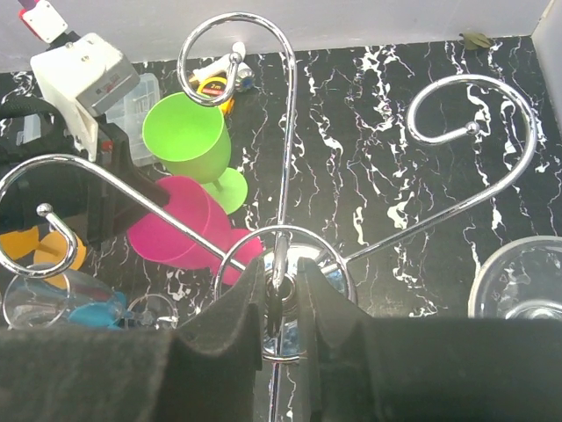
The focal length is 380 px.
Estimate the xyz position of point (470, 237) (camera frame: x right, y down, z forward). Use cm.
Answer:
(24.4, 3.5, 48.3)

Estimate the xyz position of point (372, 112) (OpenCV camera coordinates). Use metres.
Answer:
(0.136, -0.145, 0.563)

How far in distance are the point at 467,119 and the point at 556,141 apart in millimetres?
121

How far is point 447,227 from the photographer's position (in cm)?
49.1

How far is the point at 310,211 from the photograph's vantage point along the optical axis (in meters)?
0.518

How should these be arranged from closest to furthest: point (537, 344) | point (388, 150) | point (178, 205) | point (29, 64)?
1. point (537, 344)
2. point (178, 205)
3. point (388, 150)
4. point (29, 64)

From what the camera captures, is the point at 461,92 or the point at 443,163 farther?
the point at 461,92

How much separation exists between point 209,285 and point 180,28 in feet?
1.280

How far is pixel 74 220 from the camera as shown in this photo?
0.293 m

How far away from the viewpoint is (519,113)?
539 millimetres

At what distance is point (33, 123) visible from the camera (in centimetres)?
56.5

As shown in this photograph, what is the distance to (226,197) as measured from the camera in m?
0.535

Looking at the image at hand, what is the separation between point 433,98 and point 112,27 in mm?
495

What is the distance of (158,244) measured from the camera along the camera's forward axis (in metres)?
0.364

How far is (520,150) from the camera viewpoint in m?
0.519

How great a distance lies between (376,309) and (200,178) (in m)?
0.263

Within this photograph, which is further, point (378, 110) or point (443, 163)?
point (378, 110)

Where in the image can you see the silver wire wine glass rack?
(288, 140)
